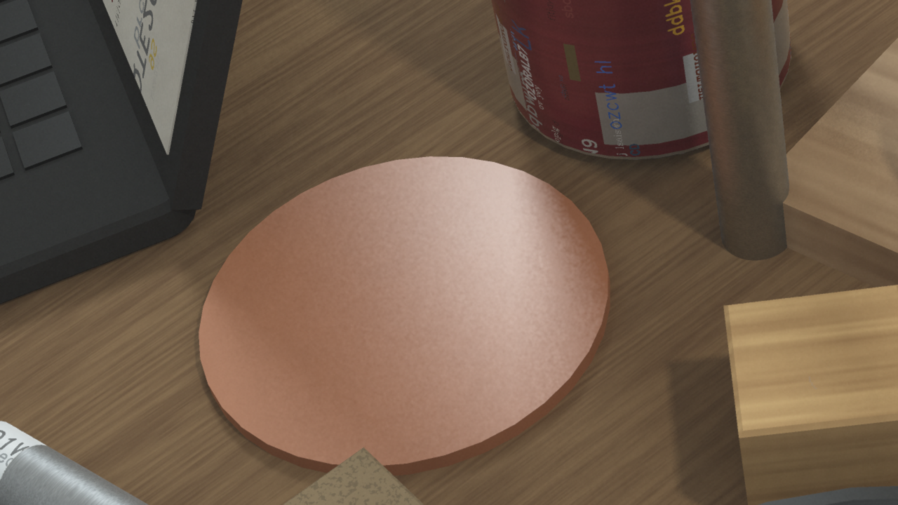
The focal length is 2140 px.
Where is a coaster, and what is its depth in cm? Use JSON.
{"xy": [405, 315], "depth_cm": 51.4}
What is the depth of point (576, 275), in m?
0.51
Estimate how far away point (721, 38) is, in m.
0.46
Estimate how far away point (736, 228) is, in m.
0.51
